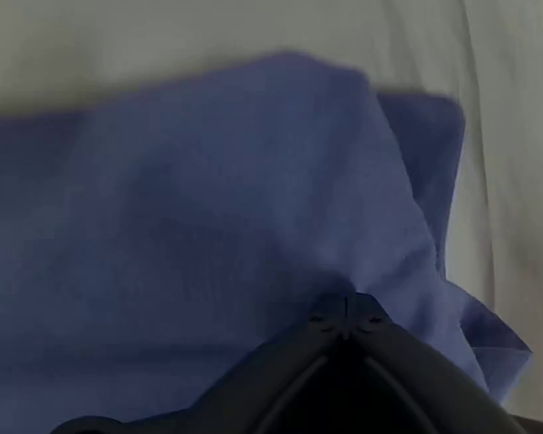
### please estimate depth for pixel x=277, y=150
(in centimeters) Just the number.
14.1

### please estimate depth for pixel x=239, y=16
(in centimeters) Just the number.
14.0

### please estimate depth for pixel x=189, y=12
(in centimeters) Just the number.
13.7

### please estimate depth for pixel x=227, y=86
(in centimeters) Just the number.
13.6

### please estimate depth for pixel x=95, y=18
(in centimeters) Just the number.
13.1

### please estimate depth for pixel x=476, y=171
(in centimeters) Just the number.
15.0

